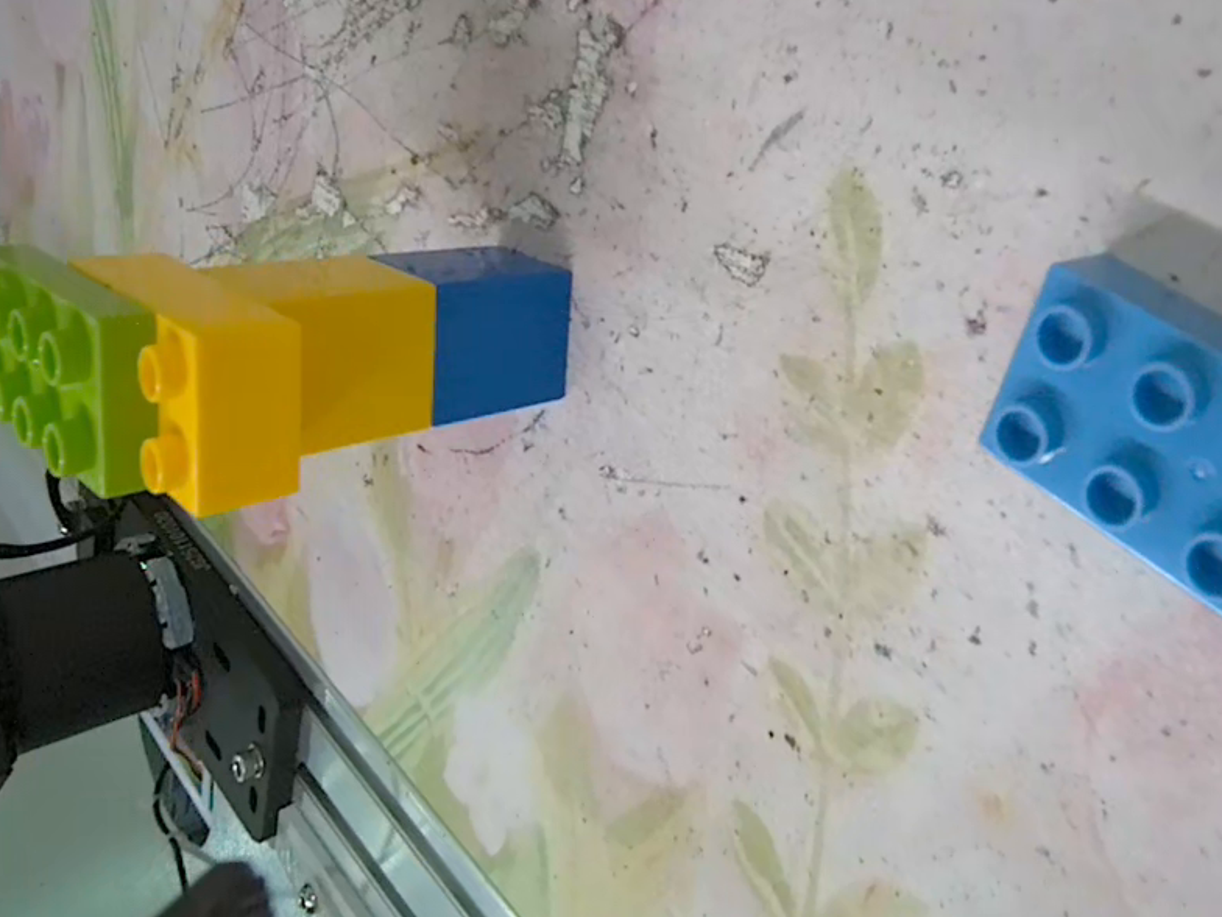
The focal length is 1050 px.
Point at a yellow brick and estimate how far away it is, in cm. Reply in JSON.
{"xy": [222, 359], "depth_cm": 18.6}
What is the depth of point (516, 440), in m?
0.28
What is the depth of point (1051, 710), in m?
0.19
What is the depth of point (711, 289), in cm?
23.1
